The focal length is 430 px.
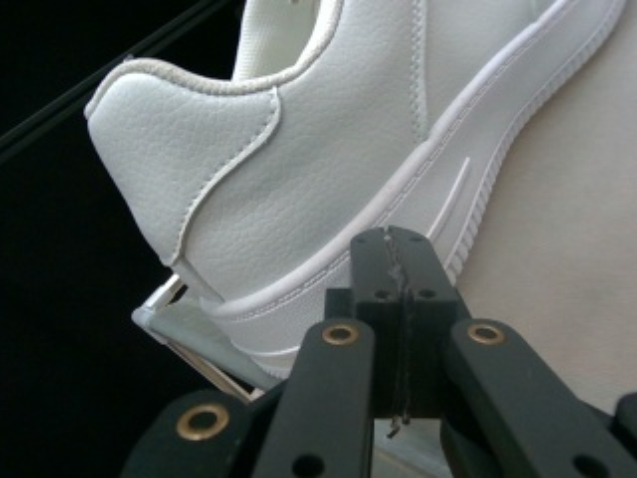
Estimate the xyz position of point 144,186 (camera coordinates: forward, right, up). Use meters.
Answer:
(0.108, -0.042, 0.013)

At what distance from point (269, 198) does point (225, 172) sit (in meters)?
0.013

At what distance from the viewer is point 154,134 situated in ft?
0.330

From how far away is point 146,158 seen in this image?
0.341 feet

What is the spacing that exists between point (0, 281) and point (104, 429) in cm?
43.0

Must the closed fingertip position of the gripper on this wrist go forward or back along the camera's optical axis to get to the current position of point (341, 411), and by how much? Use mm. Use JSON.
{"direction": "back", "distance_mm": 55}

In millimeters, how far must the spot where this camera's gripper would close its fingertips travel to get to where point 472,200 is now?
42

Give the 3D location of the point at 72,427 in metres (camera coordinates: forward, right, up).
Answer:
(1.068, -0.583, -0.449)

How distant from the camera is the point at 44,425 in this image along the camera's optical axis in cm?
103.6

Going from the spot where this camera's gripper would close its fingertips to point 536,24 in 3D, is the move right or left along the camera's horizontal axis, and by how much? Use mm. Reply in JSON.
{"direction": "right", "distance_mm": 66}

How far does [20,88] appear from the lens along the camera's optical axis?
0.922 meters

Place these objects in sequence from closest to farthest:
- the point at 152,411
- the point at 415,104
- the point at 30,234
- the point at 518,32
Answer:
1. the point at 415,104
2. the point at 518,32
3. the point at 30,234
4. the point at 152,411

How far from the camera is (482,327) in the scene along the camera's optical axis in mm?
71

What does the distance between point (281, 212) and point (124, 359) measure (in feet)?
3.804

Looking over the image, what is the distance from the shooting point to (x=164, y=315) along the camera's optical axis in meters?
0.263

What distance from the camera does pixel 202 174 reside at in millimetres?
104

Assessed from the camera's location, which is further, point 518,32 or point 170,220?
point 518,32

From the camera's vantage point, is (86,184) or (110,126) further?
(86,184)

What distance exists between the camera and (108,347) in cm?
110.2

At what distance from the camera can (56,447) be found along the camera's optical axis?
3.445 feet

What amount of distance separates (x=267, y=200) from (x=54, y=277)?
108.4 cm

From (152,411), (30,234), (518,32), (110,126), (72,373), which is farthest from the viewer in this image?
(152,411)

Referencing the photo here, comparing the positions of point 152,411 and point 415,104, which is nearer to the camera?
point 415,104

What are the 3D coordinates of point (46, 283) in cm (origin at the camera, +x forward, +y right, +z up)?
(101.4, -61.0, -10.1)

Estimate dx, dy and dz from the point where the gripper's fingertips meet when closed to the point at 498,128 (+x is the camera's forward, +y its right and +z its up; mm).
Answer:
(39, 48, 46)
